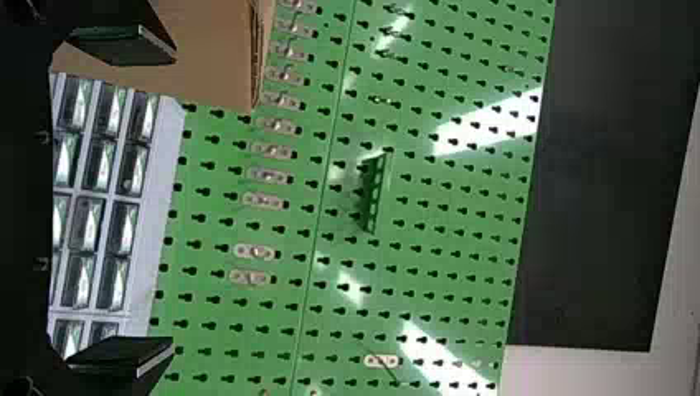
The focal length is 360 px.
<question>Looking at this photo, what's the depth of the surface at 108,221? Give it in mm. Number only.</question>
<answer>503</answer>
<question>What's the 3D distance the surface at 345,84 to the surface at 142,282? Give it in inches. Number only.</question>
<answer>20.3</answer>
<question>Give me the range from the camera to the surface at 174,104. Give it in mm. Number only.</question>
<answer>571</answer>
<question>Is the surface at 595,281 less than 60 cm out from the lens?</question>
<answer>No</answer>
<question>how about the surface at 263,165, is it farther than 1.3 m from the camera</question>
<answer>No</answer>
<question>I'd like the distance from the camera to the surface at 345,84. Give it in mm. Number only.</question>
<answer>728</answer>
